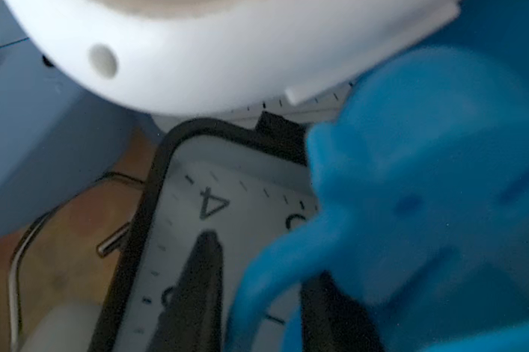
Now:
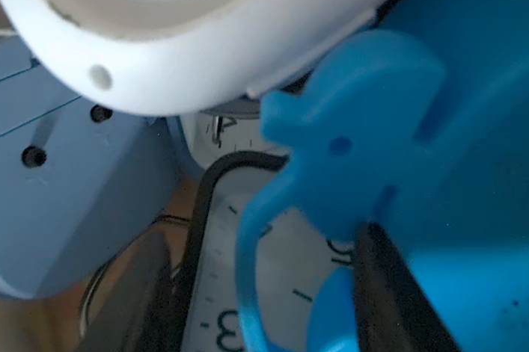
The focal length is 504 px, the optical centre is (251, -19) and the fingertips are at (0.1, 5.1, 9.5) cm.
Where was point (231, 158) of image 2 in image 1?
[196, 124]
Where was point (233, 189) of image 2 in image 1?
[194, 157]
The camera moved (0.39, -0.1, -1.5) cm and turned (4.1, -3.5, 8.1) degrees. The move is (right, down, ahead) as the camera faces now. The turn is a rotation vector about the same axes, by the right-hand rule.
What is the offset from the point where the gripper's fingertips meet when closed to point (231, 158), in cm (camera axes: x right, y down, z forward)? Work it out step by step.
Match in image 1: (196, 124)
Lens distortion: small, but non-square pixels can throw off triangulation
Depth by eye ≈ 16.7 cm
Right of the camera ≈ -0.7 cm
Down from the camera ≈ 5.5 cm
From the fingertips = (right, down, depth) - fingertips = (-0.7, 5.5, 16.7) - (0.1, 5.1, 9.5) = (-0.8, 0.4, 7.2) cm
Would the fingertips close on that exact spot? no
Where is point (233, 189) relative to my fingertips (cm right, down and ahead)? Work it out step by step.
Match in image 1: (194, 157)
Lens distortion: small, but non-square pixels can throw off triangulation
Depth by eye ≈ 15.8 cm
Right of the camera ≈ -0.6 cm
Down from the camera ≈ 6.1 cm
From the fingertips = (right, down, depth) - fingertips = (-0.6, 6.1, 15.8) - (0.1, 5.1, 9.5) = (-0.7, 1.0, 6.3) cm
Would the fingertips close on that exact spot? no
